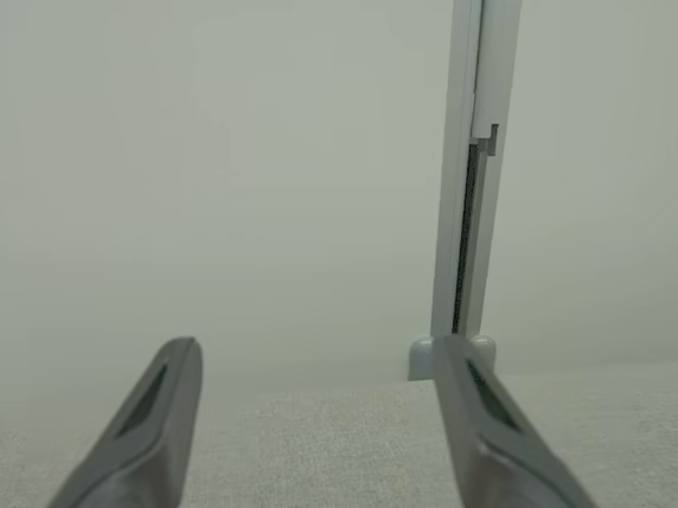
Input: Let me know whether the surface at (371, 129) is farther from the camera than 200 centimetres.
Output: no
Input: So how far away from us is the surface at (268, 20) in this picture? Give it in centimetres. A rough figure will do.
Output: 61 centimetres
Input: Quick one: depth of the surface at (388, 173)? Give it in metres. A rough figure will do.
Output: 0.67 metres
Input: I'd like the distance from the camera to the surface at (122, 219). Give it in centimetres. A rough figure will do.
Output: 65 centimetres
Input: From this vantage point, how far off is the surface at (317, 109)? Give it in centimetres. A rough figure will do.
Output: 64 centimetres
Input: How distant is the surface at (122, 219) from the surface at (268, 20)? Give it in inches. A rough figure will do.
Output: 10 inches
